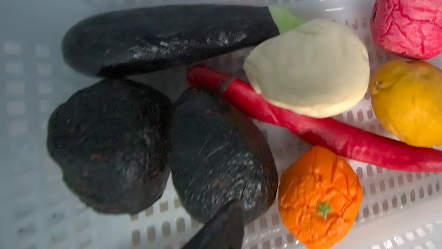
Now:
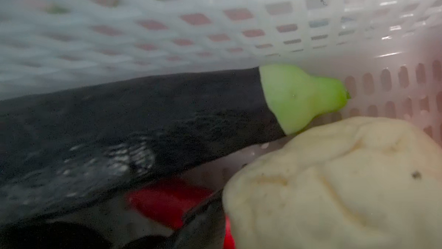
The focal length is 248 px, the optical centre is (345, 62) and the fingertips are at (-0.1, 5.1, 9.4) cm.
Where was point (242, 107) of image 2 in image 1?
[260, 18]
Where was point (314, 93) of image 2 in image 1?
[296, 20]
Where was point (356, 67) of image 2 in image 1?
[318, 16]
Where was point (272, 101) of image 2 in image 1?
[274, 17]
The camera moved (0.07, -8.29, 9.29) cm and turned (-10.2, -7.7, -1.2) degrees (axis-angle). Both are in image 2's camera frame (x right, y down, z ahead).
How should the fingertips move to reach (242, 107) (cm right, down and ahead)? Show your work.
Match in image 1: (260, 18)
Lens distortion: small
Without the rotation = (260, 18) rotated by (10.2, 7.7, 1.2) degrees = (294, -29)
Shift in y = -29 - 107 = -136 px
Pixels from centre = -29 - 62 = -91 px
Depth = (focal length * move down - pixels from centre * move ahead) / shift = (248 * (-8.29) - (-91) * 9.29) / (-136) = (-2055.92 - (-845.39)) / (-136) = -1210.53 / (-136) = 8.9 cm
Right of the camera = (x - centre x) * depth / focal length = (242 - 345) * 8.9 / 248 = -3.7 cm
Down from the camera = (y - centre y) * depth / focal length = (107 - 62) * 8.9 / 248 = 1.6 cm
Offset = (right, down, depth) - fingertips = (-3.7, 1.6, 8.9) - (-0.1, 5.1, 9.4) = (-3.6, -3.5, -0.5) cm
Would closing now pinch that exact spot? no
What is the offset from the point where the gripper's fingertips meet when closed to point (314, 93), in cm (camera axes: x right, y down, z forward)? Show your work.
Match in image 1: (296, 20)
Lens distortion: small
Without the rotation = (296, 20) rotated by (10.2, 7.7, 1.2) degrees = (330, -27)
Shift in y = -27 - 93 = -120 px
Pixels from centre = -27 - 62 = -89 px
Depth = (focal length * move down - pixels from centre * move ahead) / shift = (248 * (-8.29) - (-89) * 9.29) / (-120) = (-2055.92 - (-826.81)) / (-120) = -1229.11 / (-120) = 10.2 cm
Right of the camera = (x - centre x) * depth / focal length = (314 - 345) * 10.2 / 248 = -1.3 cm
Down from the camera = (y - centre y) * depth / focal length = (93 - 62) * 10.2 / 248 = 1.3 cm
Offset = (right, down, depth) - fingertips = (-1.3, 1.3, 10.2) - (-0.1, 5.1, 9.4) = (-1.2, -3.8, 0.8) cm
Would closing now pinch that exact spot? no
